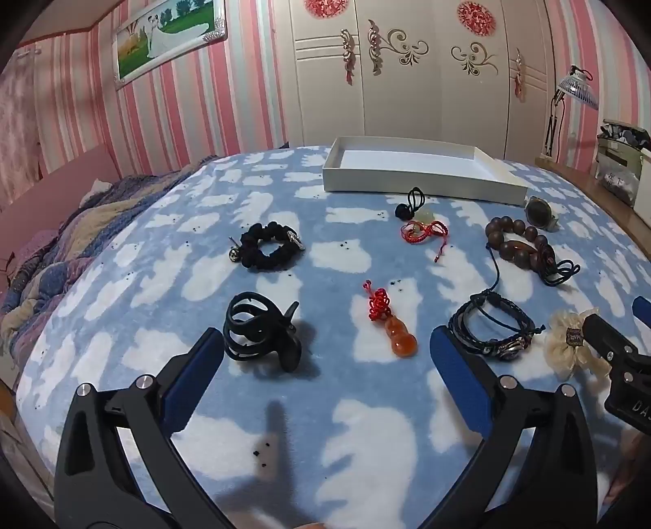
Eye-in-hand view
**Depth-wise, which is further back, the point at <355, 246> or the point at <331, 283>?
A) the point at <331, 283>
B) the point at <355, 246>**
B

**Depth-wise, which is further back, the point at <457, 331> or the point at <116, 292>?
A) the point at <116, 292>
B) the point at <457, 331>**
A

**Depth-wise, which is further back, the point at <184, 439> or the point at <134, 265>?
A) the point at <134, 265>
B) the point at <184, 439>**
A

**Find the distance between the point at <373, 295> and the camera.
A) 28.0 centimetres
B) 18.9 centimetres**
B

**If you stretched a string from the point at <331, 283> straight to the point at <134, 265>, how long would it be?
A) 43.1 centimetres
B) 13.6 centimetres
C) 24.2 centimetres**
C

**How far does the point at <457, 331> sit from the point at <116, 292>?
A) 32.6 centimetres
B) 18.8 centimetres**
A

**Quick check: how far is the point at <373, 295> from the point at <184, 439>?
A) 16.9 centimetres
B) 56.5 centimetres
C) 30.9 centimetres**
A

